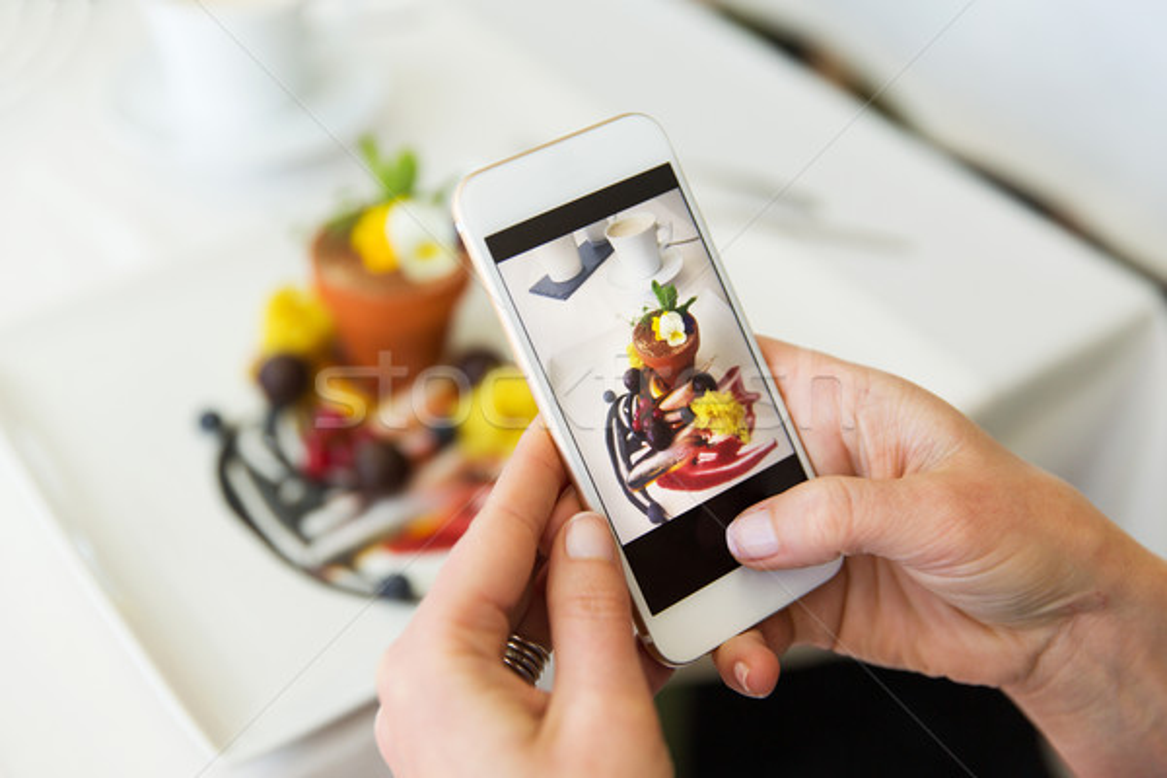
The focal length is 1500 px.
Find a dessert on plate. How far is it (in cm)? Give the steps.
Location: (360, 423)
Edges: (345, 590), (407, 154)
Size in the image = √((407 - 345)² + (590 - 154)²) = 440 px
Physical size ≈ 16.3 cm
Depth = focal length · physical size / size in the image = 1500 · 16.3 / 440 = 55.6 cm
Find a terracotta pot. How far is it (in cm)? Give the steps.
Location: (384, 308)
Edges: (312, 263), (444, 347)
Size in the image = √((444 - 312)² + (347 - 263)²) = 156 px
Physical size ≈ 5.8 cm
Depth = focal length · physical size / size in the image = 1500 · 5.8 / 156 = 55.8 cm
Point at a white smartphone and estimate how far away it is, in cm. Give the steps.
Location: (640, 368)
Edges: (555, 142), (738, 633)
Size in the image = √((738 - 555)² + (633 - 142)²) = 524 px
Physical size ≈ 15.7 cm
Depth = focal length · physical size / size in the image = 1500 · 15.7 / 524 = 44.9 cm
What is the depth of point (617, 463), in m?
0.446
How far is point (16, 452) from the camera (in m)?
0.541
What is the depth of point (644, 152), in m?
0.459
